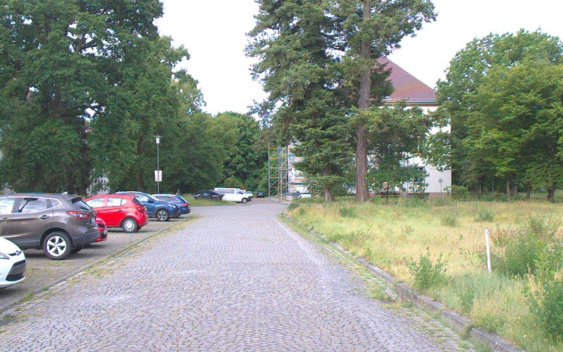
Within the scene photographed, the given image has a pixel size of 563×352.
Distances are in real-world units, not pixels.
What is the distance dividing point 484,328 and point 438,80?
238ft

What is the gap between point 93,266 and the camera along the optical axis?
50.2 feet

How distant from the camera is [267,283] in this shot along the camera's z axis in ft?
37.2

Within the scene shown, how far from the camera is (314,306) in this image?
29.8ft

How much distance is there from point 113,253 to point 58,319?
996 centimetres

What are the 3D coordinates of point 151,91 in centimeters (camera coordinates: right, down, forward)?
(-1103, -687, 5677)

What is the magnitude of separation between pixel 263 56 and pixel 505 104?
2051 centimetres

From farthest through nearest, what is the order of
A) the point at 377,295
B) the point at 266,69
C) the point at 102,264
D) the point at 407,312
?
the point at 266,69 → the point at 102,264 → the point at 377,295 → the point at 407,312

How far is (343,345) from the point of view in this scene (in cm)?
671

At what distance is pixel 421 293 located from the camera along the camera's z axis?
974 centimetres

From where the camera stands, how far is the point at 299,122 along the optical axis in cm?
5086

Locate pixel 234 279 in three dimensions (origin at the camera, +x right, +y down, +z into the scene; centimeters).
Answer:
(-84, 176, 1190)

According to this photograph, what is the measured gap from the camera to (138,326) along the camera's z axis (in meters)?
7.77

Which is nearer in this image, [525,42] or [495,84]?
[495,84]

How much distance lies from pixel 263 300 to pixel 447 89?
221 ft

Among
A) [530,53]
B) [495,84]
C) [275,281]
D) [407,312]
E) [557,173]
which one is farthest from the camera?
[530,53]

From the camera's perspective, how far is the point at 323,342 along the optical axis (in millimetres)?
6830

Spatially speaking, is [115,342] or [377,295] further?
[377,295]

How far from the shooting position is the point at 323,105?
4849cm

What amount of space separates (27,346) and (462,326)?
486cm

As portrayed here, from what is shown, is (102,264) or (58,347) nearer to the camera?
(58,347)

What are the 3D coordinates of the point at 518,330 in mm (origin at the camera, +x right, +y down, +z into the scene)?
(2370, 1471, 6659)

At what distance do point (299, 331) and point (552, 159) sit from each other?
5024 centimetres
